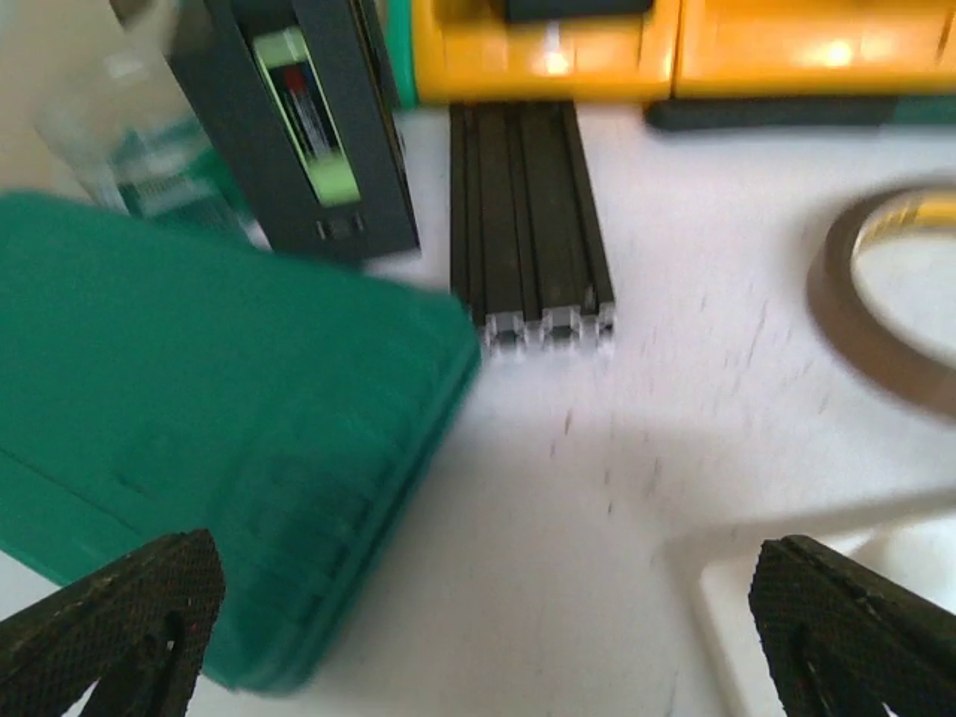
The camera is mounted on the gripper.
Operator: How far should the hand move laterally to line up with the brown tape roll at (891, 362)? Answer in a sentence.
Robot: The left/right displacement of the brown tape roll at (891, 362) relative to the tool tip is 12.7 centimetres right.
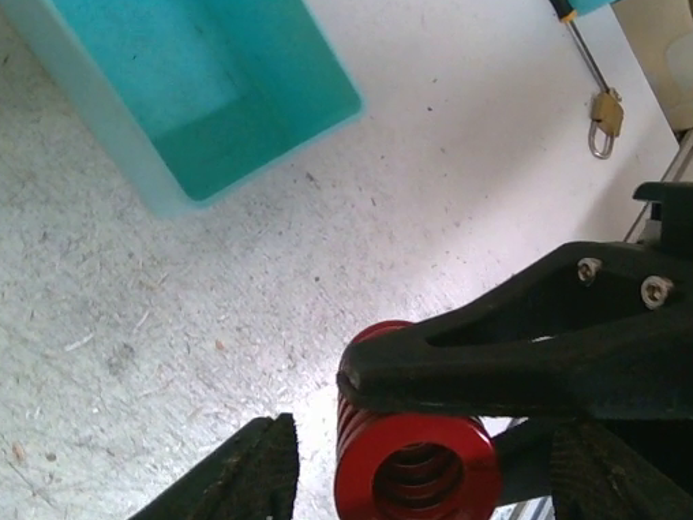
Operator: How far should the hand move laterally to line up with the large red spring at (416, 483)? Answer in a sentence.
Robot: The left/right displacement of the large red spring at (416, 483) relative to the tool tip is 0.3 centimetres left.
